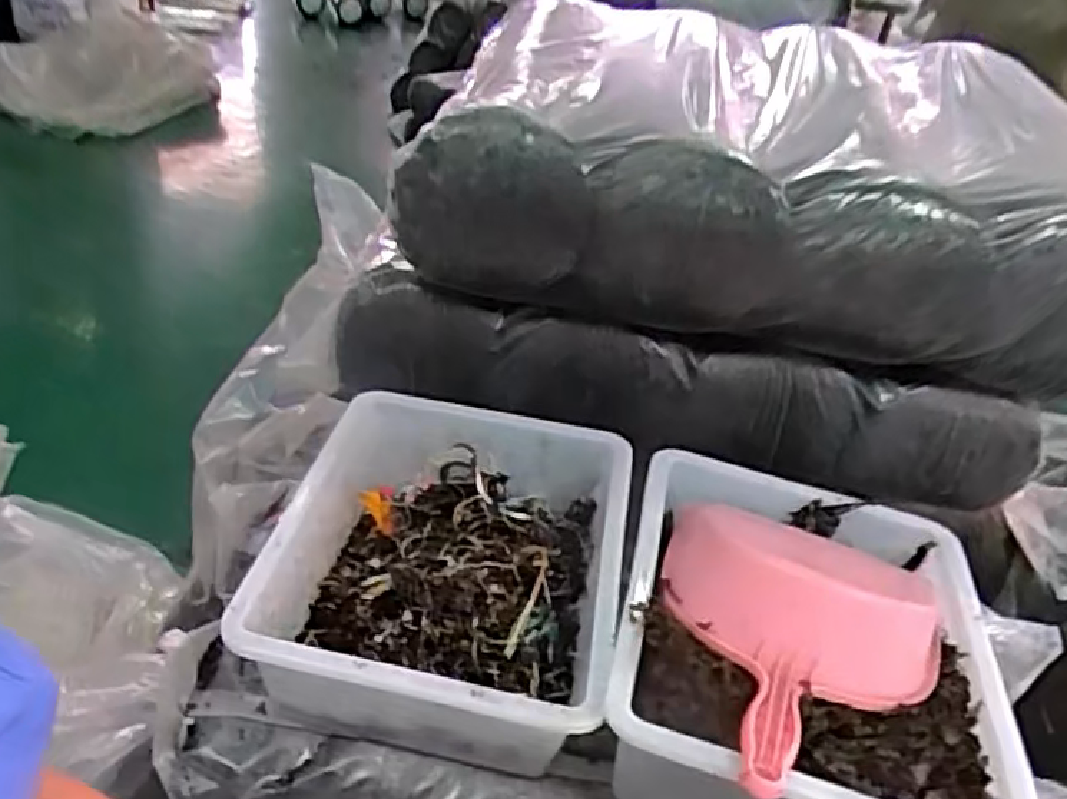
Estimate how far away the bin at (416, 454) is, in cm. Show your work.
Edges: (224, 609), (608, 681)
Real size ≈ 34.0 cm
Size in pixels = √((608 − 224)² + (681 − 609)²) = 391 px
Focal length ≈ 880 px
Depth = focal length × real size / size in pixels = 880 × 34.0 / 391 = 76.5 cm
